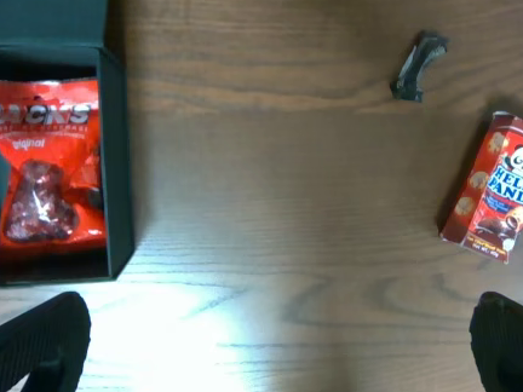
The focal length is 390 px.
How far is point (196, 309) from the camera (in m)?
0.401
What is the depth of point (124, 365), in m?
0.394
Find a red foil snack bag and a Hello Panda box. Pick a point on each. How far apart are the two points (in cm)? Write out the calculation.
Red foil snack bag: pixel (35, 116), depth ≈ 32.0 cm
Hello Panda box: pixel (498, 194), depth ≈ 39.9 cm
Offset in the image plane ≈ 42.9 cm
Depth offset = 39.9 - 32.0 = 7.9 cm
Total distance = sqrt(offset in the image plane^2 + depth offset^2) = sqrt(42.9^2 + 7.9^2) = 43.6 cm
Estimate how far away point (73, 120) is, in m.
0.325
